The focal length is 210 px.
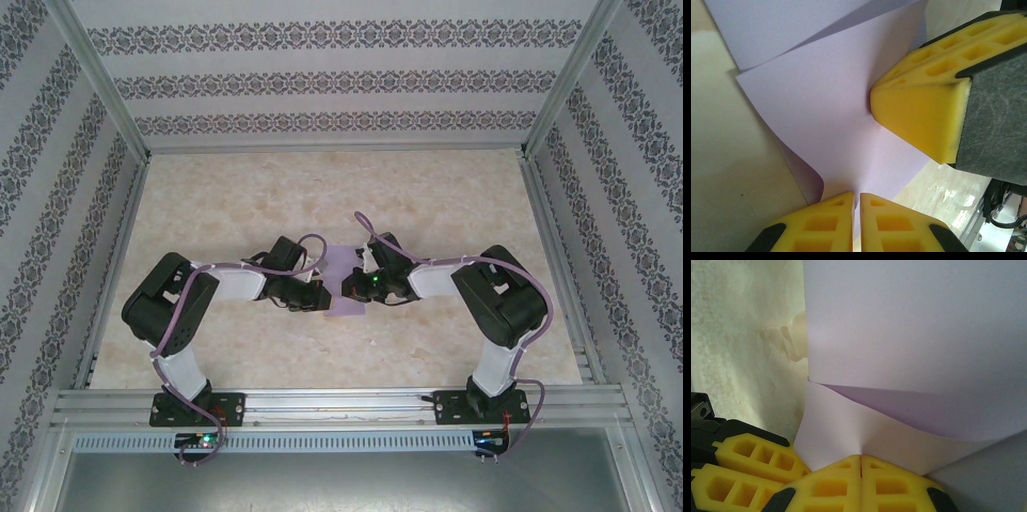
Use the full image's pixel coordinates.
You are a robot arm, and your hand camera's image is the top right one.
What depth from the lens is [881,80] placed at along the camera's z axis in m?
0.09

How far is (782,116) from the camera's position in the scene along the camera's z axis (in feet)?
0.22

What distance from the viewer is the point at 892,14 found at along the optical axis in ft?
0.30

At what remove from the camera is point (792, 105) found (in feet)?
0.23

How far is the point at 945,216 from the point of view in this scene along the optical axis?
0.20 metres

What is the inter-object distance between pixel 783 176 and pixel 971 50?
81 millimetres

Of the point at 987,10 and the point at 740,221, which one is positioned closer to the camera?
the point at 740,221

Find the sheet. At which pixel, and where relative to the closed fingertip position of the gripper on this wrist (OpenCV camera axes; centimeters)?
(823,104), offset (-1.3, -4.3, -1.7)

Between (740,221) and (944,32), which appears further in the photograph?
(944,32)

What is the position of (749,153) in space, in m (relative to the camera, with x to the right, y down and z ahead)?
(-0.032, 0.008, 0.063)

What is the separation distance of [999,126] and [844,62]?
58 millimetres

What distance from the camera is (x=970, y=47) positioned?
74 millimetres

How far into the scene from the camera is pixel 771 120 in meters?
0.07

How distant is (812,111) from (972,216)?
0.30 meters

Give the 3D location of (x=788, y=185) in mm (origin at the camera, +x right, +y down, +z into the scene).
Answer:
(-24, 21, 74)

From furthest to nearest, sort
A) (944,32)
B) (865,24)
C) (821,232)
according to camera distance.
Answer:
(944,32) > (865,24) > (821,232)

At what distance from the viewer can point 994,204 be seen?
0.33 meters
